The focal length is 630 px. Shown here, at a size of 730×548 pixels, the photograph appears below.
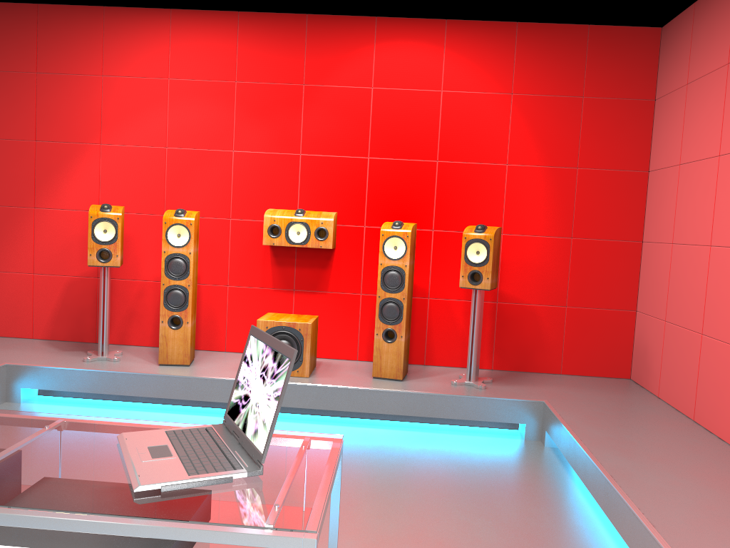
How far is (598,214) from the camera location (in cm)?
453

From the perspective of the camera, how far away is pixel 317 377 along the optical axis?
13.6 ft

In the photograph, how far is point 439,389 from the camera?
13.1 feet

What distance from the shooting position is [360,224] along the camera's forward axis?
464 centimetres

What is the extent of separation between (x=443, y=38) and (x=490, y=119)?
0.66 metres

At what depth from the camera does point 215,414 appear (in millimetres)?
4046

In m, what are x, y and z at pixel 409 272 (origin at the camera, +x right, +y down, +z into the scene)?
(0.29, -0.01, 4.13)

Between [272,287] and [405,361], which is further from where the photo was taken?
[272,287]

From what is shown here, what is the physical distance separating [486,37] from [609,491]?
3187 millimetres

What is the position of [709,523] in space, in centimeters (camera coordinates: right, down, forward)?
(125, 91, 230)

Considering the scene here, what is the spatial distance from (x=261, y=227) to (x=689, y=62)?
304 cm

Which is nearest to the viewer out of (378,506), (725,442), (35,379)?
(378,506)

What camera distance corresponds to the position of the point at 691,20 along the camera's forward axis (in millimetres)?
3949

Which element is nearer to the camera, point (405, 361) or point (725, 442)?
point (725, 442)

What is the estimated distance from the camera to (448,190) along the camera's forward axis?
4585 millimetres

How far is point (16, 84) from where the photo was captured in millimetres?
4710

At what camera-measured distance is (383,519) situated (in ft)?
8.95

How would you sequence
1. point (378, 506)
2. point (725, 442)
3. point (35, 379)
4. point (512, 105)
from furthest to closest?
point (512, 105)
point (35, 379)
point (725, 442)
point (378, 506)

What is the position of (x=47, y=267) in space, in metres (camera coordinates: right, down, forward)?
(-2.41, -0.05, 4.80)

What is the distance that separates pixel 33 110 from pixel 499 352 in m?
3.90

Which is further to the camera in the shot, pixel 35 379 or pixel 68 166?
pixel 68 166

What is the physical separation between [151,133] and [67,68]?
2.58 feet

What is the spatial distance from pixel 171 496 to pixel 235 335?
3.51m
